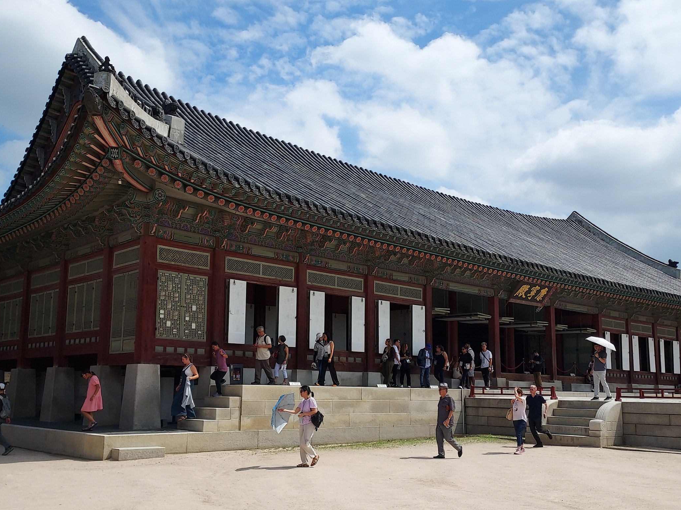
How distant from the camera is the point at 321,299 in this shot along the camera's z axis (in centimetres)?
1930

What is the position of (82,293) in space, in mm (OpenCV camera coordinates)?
(-6829, 1036, 18245)

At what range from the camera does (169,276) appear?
53.1 ft

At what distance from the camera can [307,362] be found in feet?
61.6

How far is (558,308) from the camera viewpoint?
27566 mm

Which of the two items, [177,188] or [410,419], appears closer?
[177,188]

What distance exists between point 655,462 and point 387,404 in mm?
6354

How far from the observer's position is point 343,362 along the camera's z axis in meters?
19.9

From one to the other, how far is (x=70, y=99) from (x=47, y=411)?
8.91m

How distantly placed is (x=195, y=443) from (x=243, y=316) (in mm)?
4486

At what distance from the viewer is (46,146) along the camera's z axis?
21.8 meters

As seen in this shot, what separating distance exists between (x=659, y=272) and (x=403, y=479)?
31.0 meters

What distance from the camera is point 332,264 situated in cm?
1982

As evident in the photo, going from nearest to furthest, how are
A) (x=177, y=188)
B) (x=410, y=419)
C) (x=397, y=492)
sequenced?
1. (x=397, y=492)
2. (x=177, y=188)
3. (x=410, y=419)

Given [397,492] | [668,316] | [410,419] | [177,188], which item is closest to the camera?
[397,492]

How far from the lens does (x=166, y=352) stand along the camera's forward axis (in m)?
15.9

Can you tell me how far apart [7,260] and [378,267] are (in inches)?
468

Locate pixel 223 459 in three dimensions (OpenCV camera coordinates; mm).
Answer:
(-2213, 3855, 12873)

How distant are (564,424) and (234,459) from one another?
9495 mm

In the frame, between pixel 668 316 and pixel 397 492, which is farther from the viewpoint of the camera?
pixel 668 316

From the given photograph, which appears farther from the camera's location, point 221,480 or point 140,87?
point 140,87

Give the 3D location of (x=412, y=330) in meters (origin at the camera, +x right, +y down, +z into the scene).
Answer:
(2.26, 2.39, 21.84)

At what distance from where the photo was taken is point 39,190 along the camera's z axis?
626 inches
